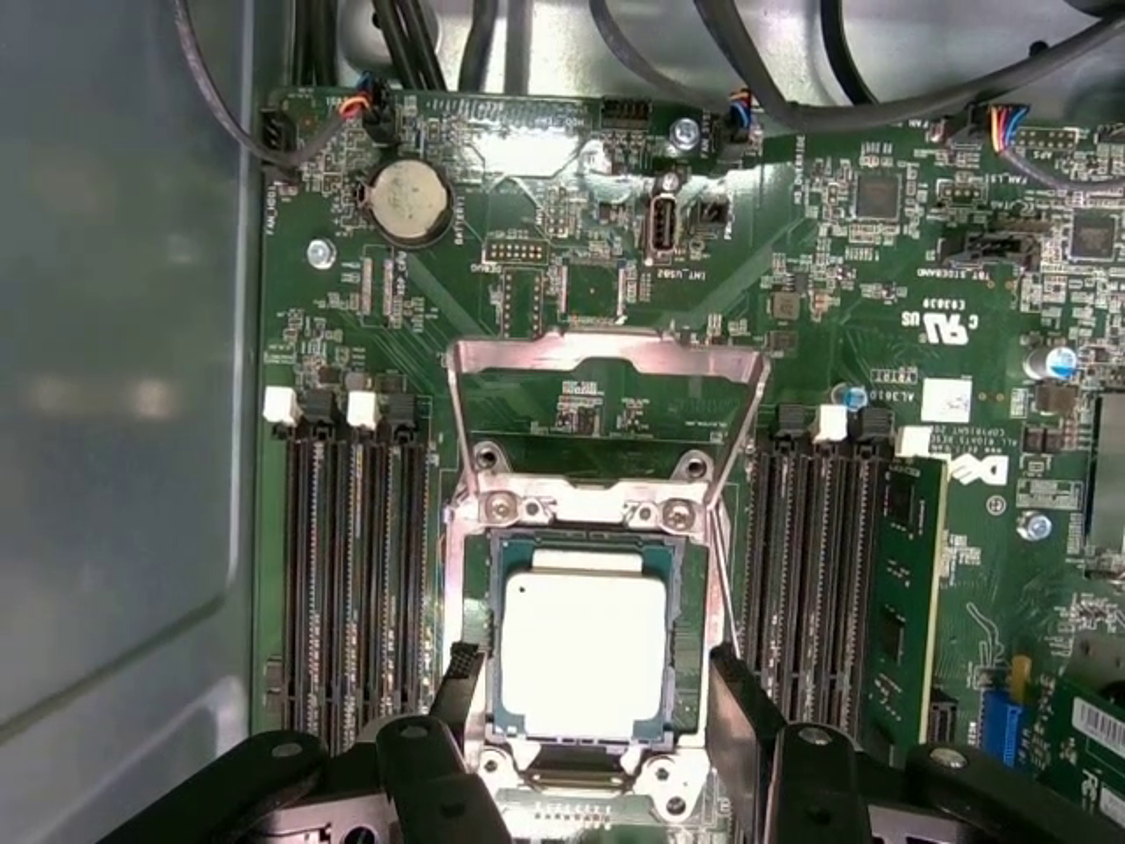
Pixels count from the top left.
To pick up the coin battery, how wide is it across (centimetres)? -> 2.4 centimeters
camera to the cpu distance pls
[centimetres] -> 18.3 centimeters
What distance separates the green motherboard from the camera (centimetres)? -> 18.5 centimeters
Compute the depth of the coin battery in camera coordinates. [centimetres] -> 17.9 centimeters
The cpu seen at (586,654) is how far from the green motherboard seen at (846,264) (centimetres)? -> 12.4 centimeters
